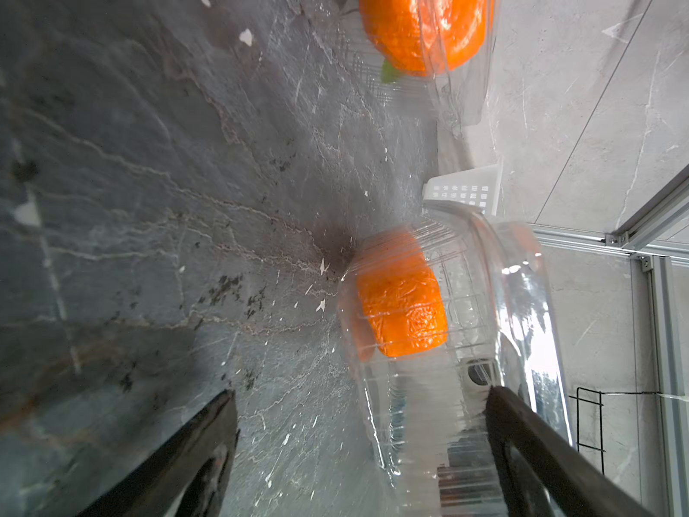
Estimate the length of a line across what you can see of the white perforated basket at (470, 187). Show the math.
Real size ≈ 10.4 cm
Edge pixels: (428, 181), (500, 190)
Size in pixels = sqrt((500 - 428)^2 + (190 - 181)^2) = 73 px
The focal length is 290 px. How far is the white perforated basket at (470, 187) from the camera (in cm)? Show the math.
Distance = focal length * real size / size in pixels = 290 * 10.4 / 73 = 41.3 cm
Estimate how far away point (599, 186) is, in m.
0.532
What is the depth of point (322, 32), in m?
0.140
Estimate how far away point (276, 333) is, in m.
0.140
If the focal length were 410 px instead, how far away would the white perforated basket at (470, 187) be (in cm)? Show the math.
Distance = focal length * real size / size in pixels = 410 * 10.4 / 73 = 58.4 cm
